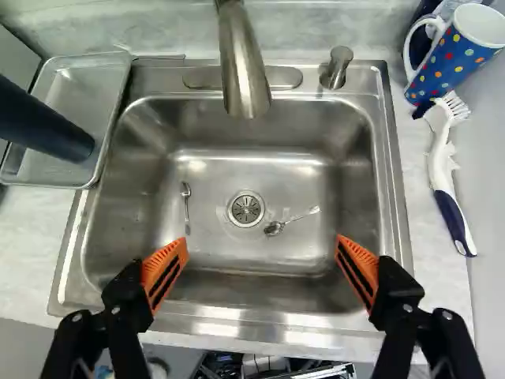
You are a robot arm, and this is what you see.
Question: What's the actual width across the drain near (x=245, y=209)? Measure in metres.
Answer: 0.112 metres

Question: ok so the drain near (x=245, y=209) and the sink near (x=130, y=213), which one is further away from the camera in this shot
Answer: the drain

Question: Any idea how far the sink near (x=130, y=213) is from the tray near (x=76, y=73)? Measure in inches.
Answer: 14.5 inches

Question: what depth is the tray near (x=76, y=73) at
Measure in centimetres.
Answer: 44.2 centimetres

